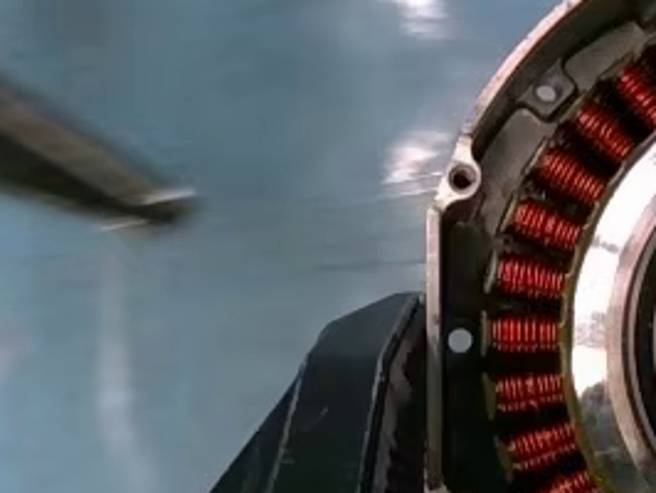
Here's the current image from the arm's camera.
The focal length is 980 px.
Along the camera's viewing axis, the surface at x=319, y=346 is 3 inches out.
Along the camera's viewing axis, the surface at x=356, y=363 is 3 inches out.
Along the camera's viewing axis, the surface at x=531, y=139 is 4 inches out.
Along the camera's viewing axis, the surface at x=533, y=390 is 4 inches out.
Along the camera's viewing axis, the surface at x=11, y=368 is 6 inches out.
Along the camera's viewing axis, the surface at x=516, y=299 is 4 inches out.
